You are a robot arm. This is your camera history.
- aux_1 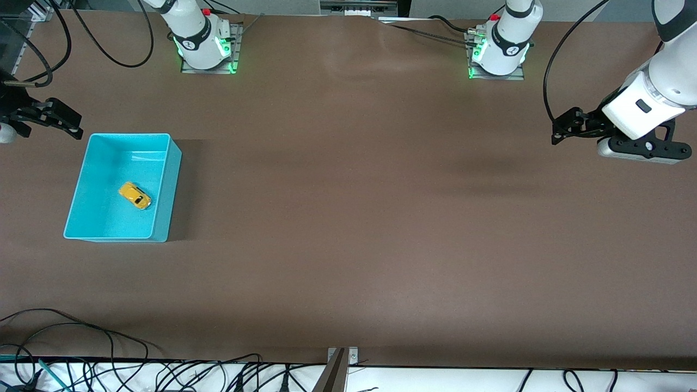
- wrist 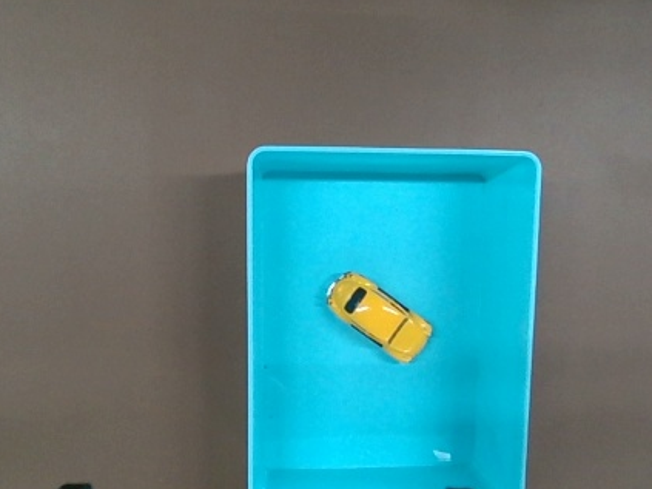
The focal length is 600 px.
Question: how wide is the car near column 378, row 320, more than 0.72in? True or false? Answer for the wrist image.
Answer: true

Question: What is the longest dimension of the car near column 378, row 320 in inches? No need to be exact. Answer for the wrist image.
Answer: 4in

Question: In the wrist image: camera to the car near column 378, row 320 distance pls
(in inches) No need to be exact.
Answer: 21in

